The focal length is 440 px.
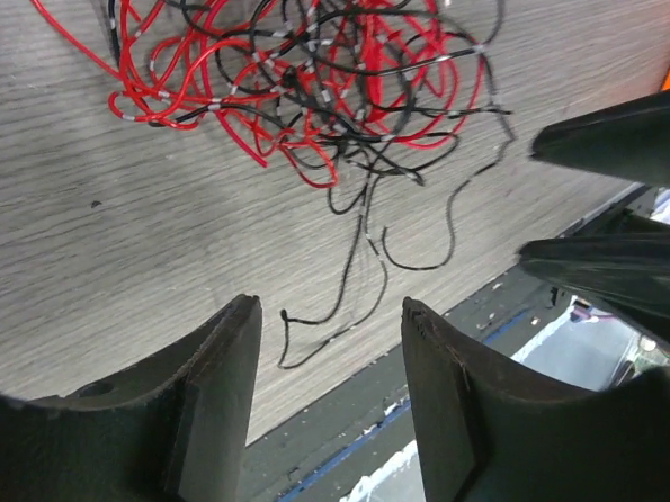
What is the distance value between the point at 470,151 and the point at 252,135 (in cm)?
13.9

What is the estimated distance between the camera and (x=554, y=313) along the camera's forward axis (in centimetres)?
43.3

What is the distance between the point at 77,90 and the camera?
0.12 meters

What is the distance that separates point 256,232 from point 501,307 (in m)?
0.25

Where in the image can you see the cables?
(305, 81)

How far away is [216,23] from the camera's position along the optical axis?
14.1 centimetres

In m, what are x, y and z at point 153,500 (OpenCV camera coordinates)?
(-0.028, 0.038, 0.067)

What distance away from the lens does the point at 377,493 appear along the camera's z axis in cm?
34.0

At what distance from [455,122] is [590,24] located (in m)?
0.14

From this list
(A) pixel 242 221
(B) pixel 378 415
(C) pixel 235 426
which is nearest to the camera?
(C) pixel 235 426

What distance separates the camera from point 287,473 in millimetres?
258

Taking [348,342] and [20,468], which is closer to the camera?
[20,468]

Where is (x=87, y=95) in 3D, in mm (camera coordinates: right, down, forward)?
(-71, -45, 126)

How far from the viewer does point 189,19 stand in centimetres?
13.1

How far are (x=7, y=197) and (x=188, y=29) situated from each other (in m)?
0.07

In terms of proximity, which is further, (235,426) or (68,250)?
(68,250)

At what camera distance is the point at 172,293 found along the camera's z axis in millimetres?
168

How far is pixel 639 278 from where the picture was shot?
0.12 m
